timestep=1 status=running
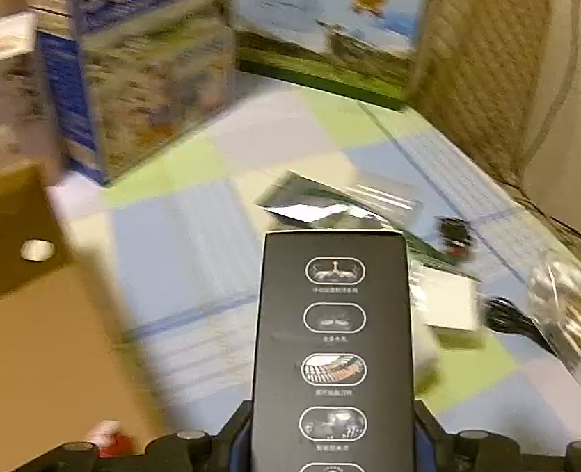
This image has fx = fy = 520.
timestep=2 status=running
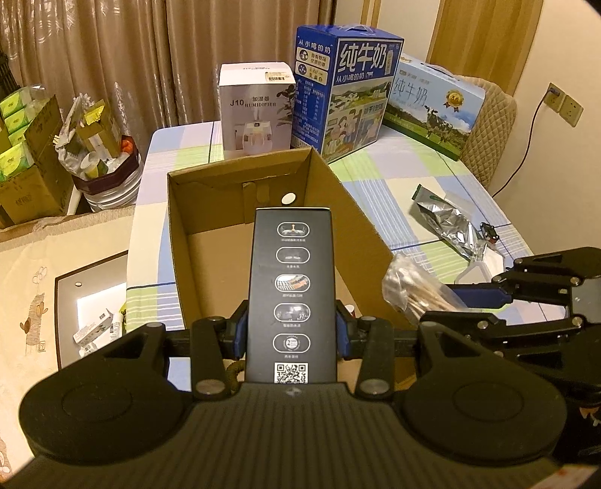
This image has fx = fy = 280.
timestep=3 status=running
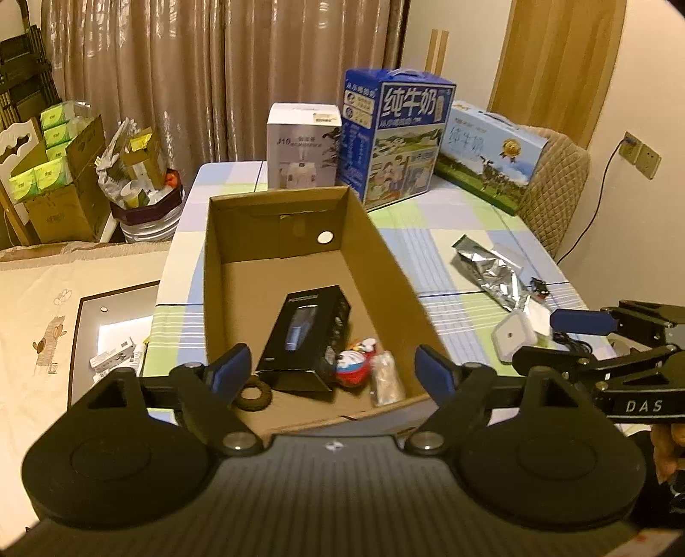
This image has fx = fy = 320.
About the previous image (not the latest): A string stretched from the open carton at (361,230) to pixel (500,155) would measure 104.1 cm.
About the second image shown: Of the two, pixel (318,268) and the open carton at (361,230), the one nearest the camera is pixel (318,268).
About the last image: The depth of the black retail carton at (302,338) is 35.1 cm.
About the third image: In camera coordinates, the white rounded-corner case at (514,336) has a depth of 40.8 cm.
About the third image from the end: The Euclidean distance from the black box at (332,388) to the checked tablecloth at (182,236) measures 42.6 cm.
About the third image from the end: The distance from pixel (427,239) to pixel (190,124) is 33.0 cm.
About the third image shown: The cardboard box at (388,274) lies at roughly 38.4 cm from the camera.
